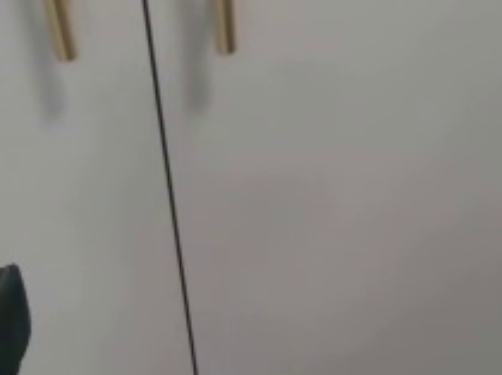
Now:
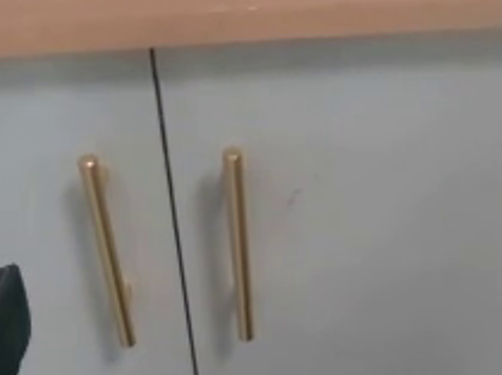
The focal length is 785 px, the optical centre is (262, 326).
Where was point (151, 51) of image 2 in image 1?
out of view
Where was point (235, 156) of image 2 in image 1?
out of view
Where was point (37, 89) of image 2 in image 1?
out of view
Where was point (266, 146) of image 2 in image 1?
out of view
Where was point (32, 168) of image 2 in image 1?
out of view
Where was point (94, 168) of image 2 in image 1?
out of view
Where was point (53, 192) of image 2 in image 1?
out of view
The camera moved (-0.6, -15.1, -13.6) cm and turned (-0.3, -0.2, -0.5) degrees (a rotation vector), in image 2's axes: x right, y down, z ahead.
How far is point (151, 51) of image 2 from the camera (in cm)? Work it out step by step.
Same point in image 1: out of view, so can't triangulate
Depth ≈ 40.2 cm
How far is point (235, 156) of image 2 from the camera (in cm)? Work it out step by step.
Same point in image 1: out of view, so can't triangulate
Depth ≈ 42.7 cm
